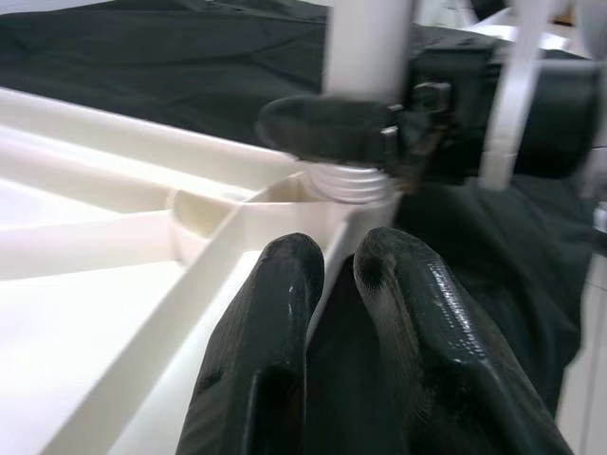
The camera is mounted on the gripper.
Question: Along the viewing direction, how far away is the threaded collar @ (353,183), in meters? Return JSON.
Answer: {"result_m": 0.173}

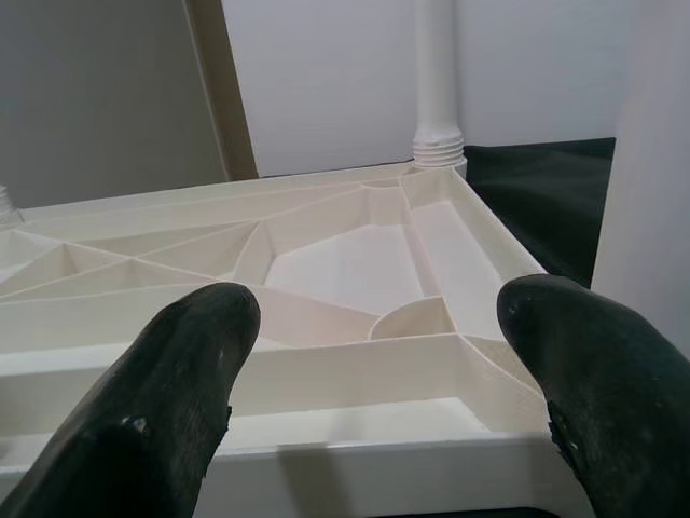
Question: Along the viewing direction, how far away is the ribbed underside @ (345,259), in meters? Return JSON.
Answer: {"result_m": 0.363}

